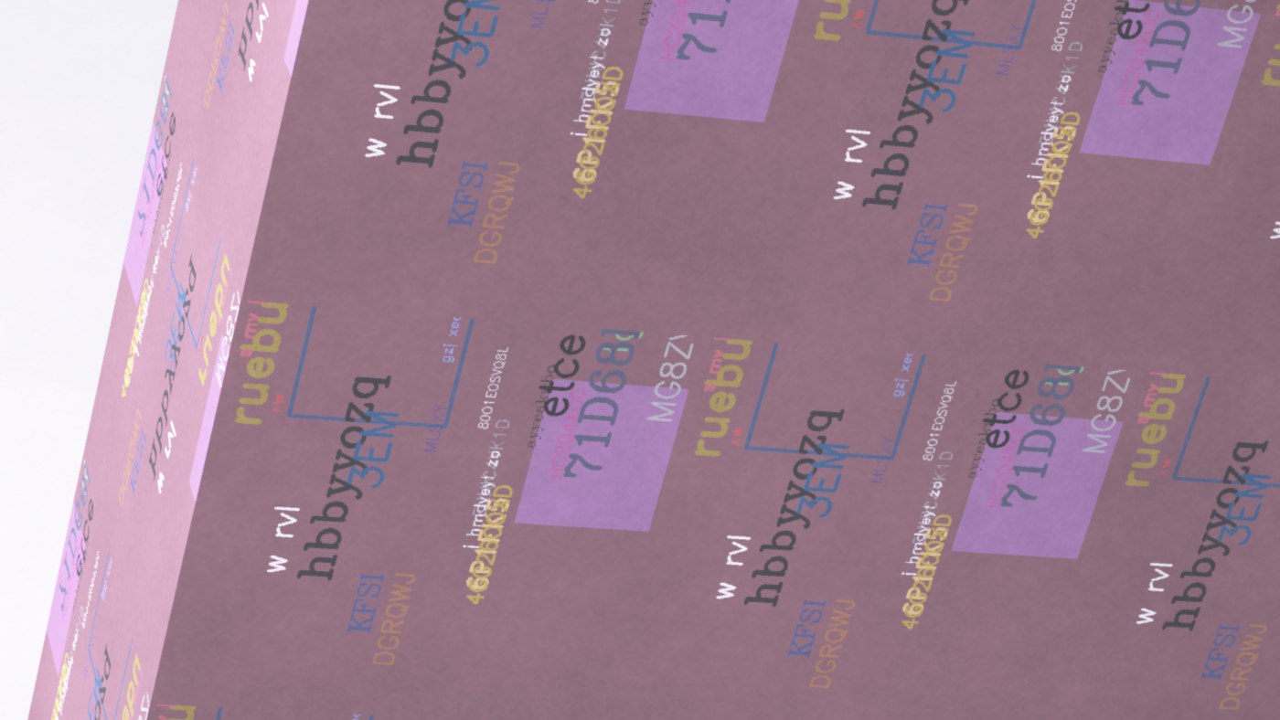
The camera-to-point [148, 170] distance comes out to 633 millimeters.
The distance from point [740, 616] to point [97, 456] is 95 millimeters.
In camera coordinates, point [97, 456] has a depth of 650 millimeters.
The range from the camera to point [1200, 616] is 646 millimeters.
